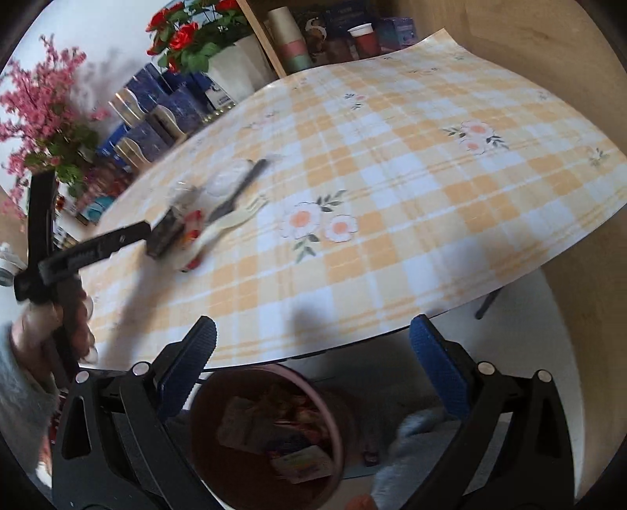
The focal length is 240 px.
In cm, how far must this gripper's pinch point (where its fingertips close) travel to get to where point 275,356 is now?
4.5

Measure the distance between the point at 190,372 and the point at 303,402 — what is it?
357 mm

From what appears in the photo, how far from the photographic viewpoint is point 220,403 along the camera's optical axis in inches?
13.17

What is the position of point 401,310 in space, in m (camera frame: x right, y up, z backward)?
(0.052, -0.035, -0.134)

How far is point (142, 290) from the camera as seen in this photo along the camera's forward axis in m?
0.24

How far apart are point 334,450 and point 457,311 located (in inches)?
19.16

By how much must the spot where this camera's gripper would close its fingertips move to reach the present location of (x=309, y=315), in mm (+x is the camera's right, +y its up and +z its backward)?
(-4, -5, -24)

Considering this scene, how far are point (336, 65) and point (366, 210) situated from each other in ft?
1.61

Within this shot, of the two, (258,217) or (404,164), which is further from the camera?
(258,217)

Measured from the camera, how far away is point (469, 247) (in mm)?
136

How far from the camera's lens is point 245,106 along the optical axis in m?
0.49

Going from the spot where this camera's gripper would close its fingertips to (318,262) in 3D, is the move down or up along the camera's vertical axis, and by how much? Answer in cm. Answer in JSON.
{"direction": "up", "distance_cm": 2.8}

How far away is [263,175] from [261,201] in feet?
0.14

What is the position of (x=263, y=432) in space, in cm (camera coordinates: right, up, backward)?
(-9.5, -34.3, -35.6)

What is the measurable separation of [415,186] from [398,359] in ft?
1.62

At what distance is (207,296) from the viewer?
0.20m

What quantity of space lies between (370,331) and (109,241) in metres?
0.23

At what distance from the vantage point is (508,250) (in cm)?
12.2

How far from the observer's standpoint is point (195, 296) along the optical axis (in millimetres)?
202

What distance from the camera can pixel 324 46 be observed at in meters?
0.48

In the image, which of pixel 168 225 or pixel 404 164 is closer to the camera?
pixel 404 164

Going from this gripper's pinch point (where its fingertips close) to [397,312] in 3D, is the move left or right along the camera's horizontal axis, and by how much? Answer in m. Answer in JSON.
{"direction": "right", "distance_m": 0.049}

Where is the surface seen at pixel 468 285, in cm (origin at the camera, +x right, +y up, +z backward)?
(9.4, -2.1, -12.4)

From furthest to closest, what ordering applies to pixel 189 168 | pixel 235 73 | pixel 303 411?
pixel 235 73 > pixel 189 168 > pixel 303 411

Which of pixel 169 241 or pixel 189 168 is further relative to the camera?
pixel 189 168

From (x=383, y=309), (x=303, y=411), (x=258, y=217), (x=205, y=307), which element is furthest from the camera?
(x=303, y=411)

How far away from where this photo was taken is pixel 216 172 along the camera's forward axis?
325mm
